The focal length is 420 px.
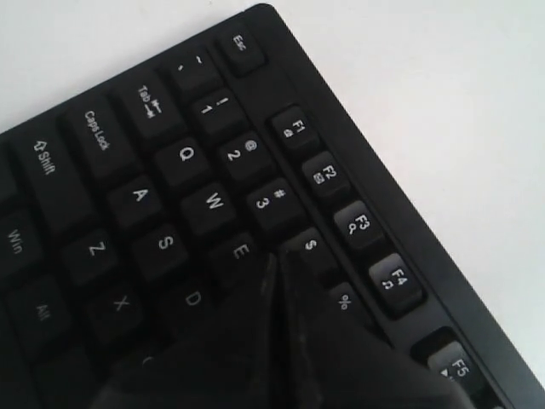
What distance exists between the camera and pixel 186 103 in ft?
0.48

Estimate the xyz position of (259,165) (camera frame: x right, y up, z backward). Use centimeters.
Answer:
(-0.4, 0.7, -13.8)

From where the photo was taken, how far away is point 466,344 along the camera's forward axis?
121 mm

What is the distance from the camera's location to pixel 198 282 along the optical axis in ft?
0.42

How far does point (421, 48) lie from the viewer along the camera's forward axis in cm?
17.3

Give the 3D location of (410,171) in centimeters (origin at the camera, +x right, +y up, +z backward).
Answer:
(5.2, 0.6, -15.6)

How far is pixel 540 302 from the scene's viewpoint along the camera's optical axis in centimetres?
14.1

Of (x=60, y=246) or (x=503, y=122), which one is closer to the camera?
(x=60, y=246)

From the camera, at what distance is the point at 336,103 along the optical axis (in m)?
0.15

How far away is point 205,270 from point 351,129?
0.07 metres

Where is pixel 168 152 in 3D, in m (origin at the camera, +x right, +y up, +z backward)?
(-0.035, 0.012, -0.140)

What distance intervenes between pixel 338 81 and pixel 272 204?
0.07 meters

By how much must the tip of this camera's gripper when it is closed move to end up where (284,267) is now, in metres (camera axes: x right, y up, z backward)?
(0.002, 0.014, 0.016)

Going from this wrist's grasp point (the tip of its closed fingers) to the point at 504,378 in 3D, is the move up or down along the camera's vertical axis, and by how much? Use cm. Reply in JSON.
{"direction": "down", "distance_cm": 2.0}

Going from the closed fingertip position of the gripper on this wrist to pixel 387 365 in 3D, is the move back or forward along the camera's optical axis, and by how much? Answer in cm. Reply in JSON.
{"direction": "back", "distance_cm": 5.9}

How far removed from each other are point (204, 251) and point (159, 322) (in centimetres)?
2.4

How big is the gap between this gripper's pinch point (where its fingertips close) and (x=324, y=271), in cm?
1.8

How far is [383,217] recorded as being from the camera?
0.13m

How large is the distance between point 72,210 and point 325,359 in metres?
0.10

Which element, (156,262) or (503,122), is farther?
(503,122)

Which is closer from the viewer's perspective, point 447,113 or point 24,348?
point 24,348

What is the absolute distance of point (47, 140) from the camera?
0.14 m

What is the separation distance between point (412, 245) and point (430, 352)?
0.101 ft

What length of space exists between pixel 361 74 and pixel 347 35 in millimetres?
19

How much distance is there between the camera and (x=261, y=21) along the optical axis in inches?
6.17
